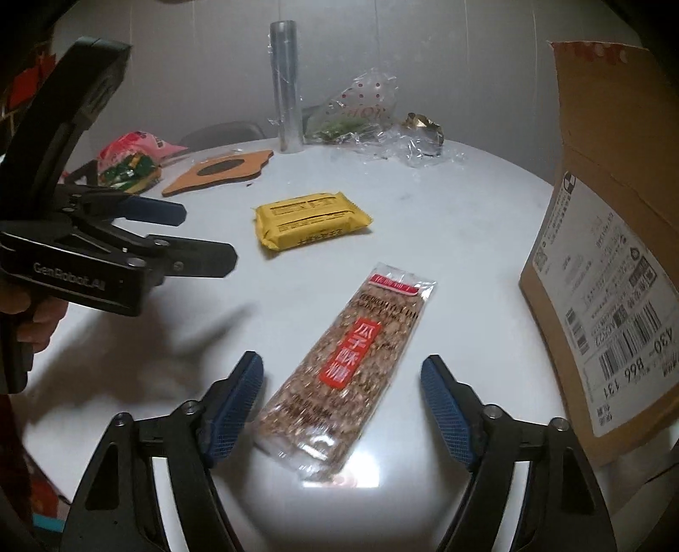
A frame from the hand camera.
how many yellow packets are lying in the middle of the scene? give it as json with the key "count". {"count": 1}
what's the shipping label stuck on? it's stuck on the side of the open cardboard box.
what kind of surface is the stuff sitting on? a shiny white tabletop
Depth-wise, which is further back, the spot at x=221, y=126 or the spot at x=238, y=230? the spot at x=221, y=126
